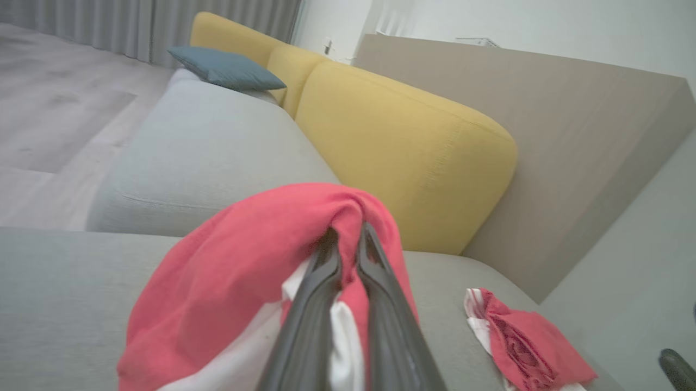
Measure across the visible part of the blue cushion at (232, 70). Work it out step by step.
Actual size ≈ 65.0 cm
Edge pixels: (168, 52), (285, 86)
Size in pixels = √((285 − 168)² + (86 − 52)²) = 122 px
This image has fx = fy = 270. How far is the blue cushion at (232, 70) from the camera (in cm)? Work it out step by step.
Depth = focal length × actual size ÷ size in pixels = 270 × 65.0 ÷ 122 = 143.9 cm
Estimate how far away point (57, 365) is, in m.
0.18
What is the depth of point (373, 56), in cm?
148.0
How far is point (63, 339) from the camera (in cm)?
19.7
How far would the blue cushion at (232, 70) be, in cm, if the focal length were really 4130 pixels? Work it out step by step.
Depth = focal length × actual size ÷ size in pixels = 4130 × 65.0 ÷ 122 = 2200.4 cm
